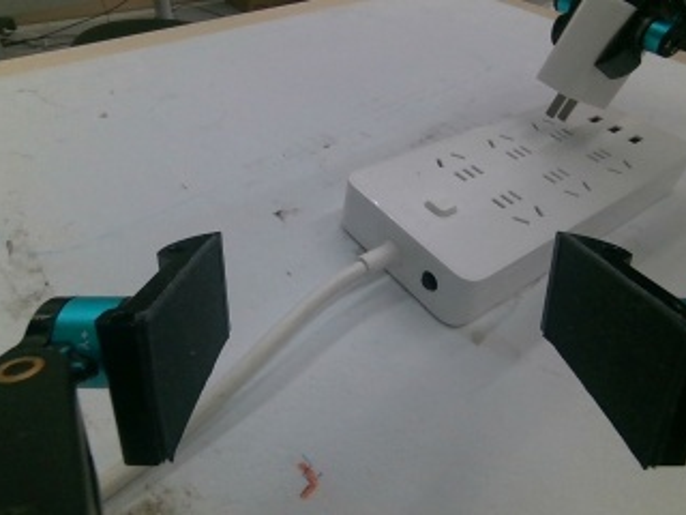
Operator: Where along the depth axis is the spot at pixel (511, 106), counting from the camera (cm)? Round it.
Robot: Approximately 37 centimeters
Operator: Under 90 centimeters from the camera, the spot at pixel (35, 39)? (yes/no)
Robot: No
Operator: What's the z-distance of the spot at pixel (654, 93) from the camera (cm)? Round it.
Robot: Approximately 42 centimeters
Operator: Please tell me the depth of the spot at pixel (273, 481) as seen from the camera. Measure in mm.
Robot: Approximately 151 millimeters
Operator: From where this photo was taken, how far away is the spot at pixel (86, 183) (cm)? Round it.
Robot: Approximately 25 centimeters
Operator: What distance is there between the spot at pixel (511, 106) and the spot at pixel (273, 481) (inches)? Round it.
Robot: Approximately 13 inches
